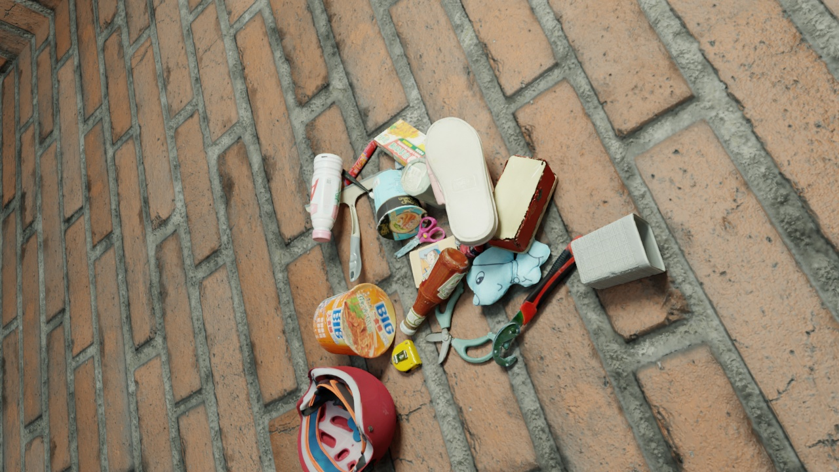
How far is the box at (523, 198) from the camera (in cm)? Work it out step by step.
Endpoints: (538, 158), (500, 247)
Real span: about 17.5 cm
Span in the image = sqrt((538 - 500)^2 + (247 - 158)^2) = 97 px
Focal length: about 600 px
Depth = focal length * real span / span in the image = 600 * 17.5 / 97 = 108.2 cm
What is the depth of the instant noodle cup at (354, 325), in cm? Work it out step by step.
Endpoints: (313, 320), (396, 320)
Real span: about 17.1 cm
Span in the image = 396 - 313 = 83 px
Depth = focal length * real span / span in the image = 600 * 17.1 / 83 = 123.6 cm
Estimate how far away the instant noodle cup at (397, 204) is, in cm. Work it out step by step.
Endpoints: (399, 170), (399, 240)
Real span: about 14.8 cm
Span in the image = 240 - 170 = 70 px
Depth = focal length * real span / span in the image = 600 * 14.8 / 70 = 126.9 cm
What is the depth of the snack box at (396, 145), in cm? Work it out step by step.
Endpoints: (387, 128), (423, 158)
Real span: about 9.9 cm
Span in the image = sqrt((423 - 387)^2 + (158 - 128)^2) = 47 px
Depth = focal length * real span / span in the image = 600 * 9.9 / 47 = 126.4 cm
